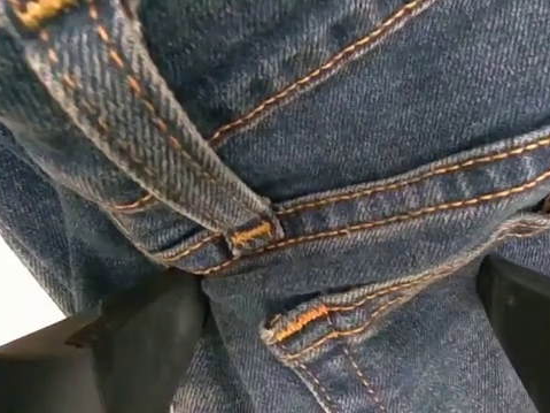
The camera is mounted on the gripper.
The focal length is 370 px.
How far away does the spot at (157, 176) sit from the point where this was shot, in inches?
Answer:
Approx. 2.9 in.
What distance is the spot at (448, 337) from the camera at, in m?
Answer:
Approx. 0.107 m.
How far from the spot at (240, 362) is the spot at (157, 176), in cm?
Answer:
Approx. 6.0 cm.
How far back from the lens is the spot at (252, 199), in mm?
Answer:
Approx. 78 mm.
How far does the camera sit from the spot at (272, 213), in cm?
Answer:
Approx. 8.1 cm.
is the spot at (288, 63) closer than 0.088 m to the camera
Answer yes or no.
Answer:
Yes.
